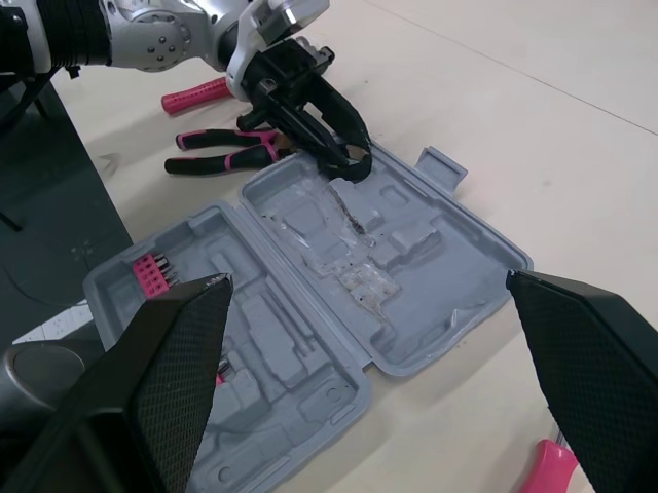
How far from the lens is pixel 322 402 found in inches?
8.84

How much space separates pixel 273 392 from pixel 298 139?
195 mm

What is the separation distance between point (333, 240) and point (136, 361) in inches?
9.27

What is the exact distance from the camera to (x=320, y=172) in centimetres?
33.6

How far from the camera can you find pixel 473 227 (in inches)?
10.80

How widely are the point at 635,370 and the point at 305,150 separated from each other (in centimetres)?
30.0

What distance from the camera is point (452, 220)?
0.285 metres

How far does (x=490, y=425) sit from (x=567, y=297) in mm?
167

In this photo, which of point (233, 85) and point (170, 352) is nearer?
point (170, 352)

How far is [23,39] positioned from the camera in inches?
10.03

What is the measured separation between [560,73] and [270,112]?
28.8 centimetres

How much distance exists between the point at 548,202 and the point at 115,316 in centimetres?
31.9

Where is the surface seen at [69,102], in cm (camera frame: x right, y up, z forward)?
(-31.6, 17.3, 47.9)

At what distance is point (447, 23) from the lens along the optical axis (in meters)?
0.478

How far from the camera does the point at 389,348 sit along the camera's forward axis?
0.239 m

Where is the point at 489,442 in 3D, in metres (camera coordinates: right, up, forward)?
(0.082, -0.102, 0.210)

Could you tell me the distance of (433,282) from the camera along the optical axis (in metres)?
0.262

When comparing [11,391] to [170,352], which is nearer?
[170,352]

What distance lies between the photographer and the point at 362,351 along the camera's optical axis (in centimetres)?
23.6

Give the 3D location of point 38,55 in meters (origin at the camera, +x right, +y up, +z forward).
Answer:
(-0.195, 0.126, 0.266)

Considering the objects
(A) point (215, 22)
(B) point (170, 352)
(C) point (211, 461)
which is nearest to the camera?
(B) point (170, 352)

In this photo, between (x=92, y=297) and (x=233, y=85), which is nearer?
(x=92, y=297)

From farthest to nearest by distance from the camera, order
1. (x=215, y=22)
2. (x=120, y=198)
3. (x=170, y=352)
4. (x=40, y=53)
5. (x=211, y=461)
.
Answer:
(x=120, y=198), (x=215, y=22), (x=40, y=53), (x=211, y=461), (x=170, y=352)
